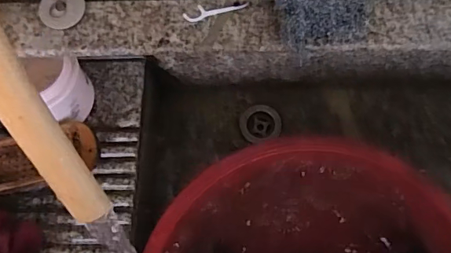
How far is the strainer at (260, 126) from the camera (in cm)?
68.4
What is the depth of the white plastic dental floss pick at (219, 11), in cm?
49.1
